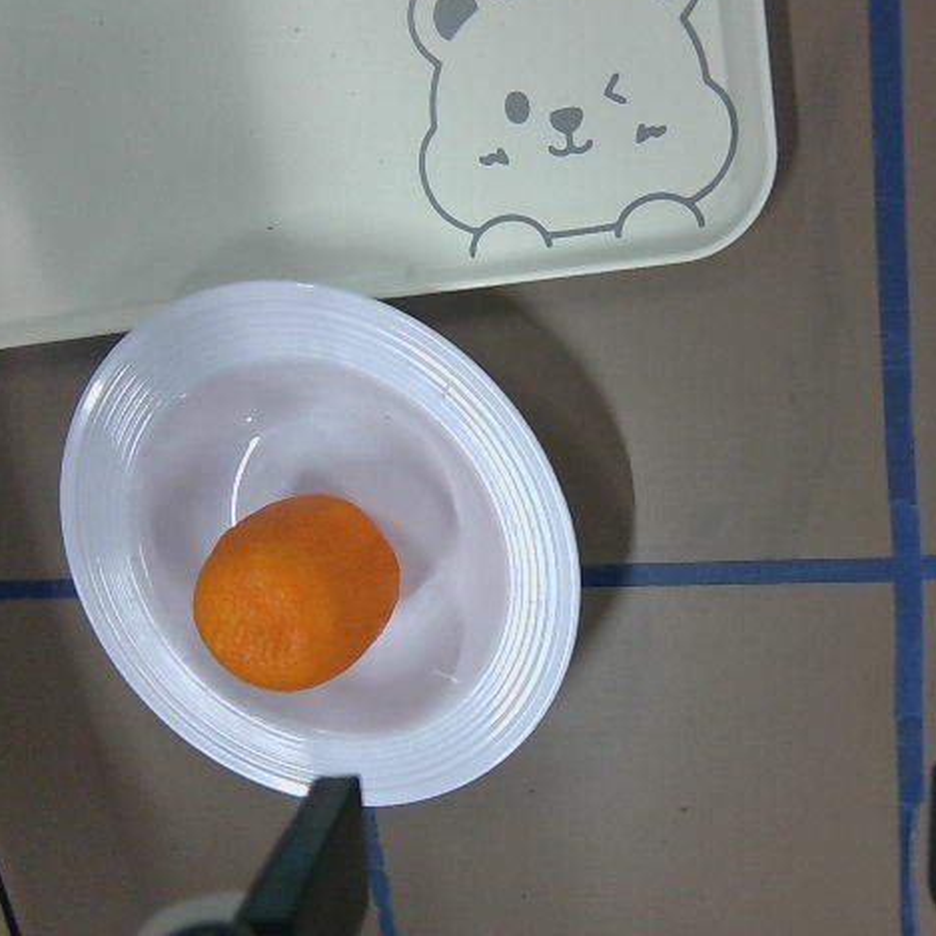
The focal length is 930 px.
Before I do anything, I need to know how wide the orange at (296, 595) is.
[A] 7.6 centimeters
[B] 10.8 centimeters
A
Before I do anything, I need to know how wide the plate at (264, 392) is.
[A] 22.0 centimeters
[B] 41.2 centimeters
A
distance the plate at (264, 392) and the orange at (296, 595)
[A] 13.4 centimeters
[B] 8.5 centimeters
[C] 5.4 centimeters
B
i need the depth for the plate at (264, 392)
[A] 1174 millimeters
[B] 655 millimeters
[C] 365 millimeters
C
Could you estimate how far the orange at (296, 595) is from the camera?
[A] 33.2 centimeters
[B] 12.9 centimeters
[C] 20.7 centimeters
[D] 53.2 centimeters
A
